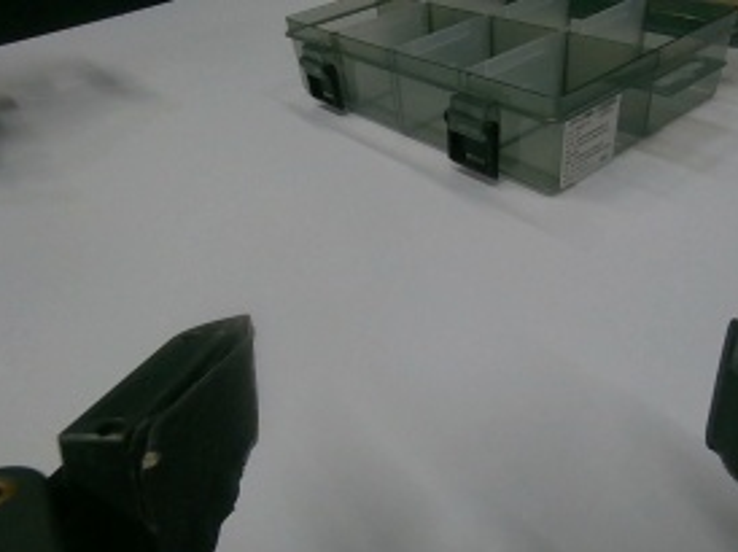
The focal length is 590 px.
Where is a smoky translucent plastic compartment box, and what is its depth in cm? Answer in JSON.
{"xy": [542, 57], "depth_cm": 26.1}
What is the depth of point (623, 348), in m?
0.17
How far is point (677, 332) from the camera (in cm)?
17.6
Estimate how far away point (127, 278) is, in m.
0.23
